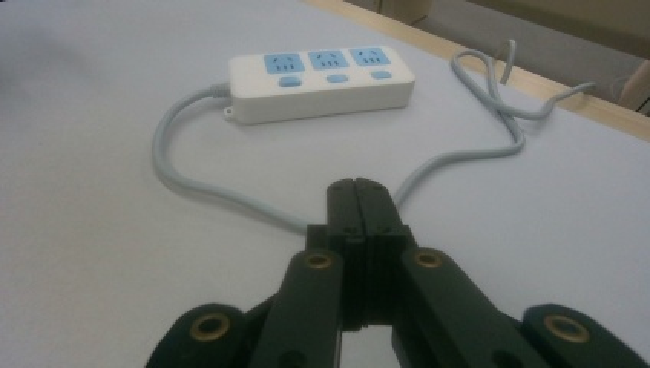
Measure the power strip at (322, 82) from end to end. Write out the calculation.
True size ≈ 16.5 cm
Edges: (230, 91), (413, 74)
Apparent size = √((413 − 230)² + (91 − 74)²) = 184 px
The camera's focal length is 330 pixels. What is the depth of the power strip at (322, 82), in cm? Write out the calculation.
Depth = focal length × true size / apparent size = 330 × 16.5 / 184 = 29.6 cm
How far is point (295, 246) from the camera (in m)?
0.22
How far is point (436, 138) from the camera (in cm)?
29.5
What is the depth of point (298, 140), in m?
0.28
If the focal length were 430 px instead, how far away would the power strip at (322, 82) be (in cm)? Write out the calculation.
Depth = focal length × true size / apparent size = 430 × 16.5 / 184 = 38.6 cm
